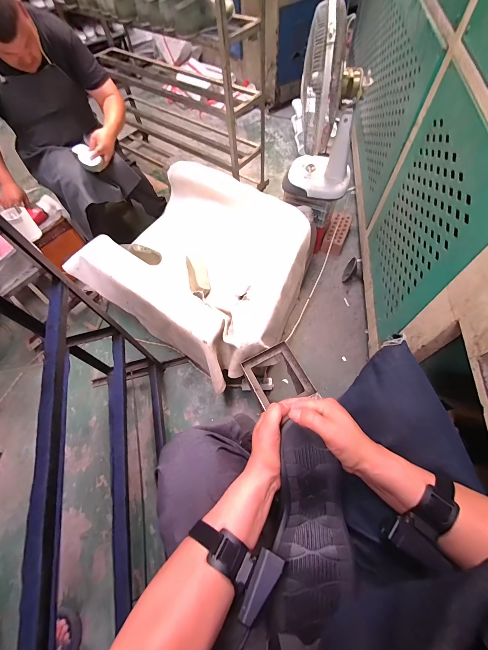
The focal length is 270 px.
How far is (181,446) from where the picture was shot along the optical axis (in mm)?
389

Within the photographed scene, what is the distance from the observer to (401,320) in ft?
2.87

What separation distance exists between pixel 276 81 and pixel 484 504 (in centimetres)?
264.6

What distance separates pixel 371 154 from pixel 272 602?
1.64 m

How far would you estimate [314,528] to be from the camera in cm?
37.2

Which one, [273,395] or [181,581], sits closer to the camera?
[181,581]

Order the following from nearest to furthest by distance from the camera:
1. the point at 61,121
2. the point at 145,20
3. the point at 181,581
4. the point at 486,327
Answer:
the point at 181,581
the point at 486,327
the point at 145,20
the point at 61,121

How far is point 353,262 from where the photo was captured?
1403 mm

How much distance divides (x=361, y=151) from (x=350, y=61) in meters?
0.99

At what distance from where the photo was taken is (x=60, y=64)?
110.2 cm

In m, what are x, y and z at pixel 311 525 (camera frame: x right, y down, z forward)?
(0.093, 0.275, 0.374)

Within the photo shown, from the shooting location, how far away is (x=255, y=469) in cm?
36.4

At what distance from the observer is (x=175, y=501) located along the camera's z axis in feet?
1.17

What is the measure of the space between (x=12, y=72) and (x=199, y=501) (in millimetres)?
1631

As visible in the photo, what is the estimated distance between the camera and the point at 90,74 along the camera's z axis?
117.6 centimetres

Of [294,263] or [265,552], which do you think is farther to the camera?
[294,263]

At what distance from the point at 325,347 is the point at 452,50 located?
3.344 ft

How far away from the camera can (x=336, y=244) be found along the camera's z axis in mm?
1426

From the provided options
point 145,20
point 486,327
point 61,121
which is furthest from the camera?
point 61,121

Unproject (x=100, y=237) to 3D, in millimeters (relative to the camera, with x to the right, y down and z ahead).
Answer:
(-639, -390, 1219)

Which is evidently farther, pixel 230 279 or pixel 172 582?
pixel 230 279

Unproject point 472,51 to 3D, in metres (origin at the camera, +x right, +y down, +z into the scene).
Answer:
(0.533, -0.640, 0.638)

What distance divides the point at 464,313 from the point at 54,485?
0.87 m
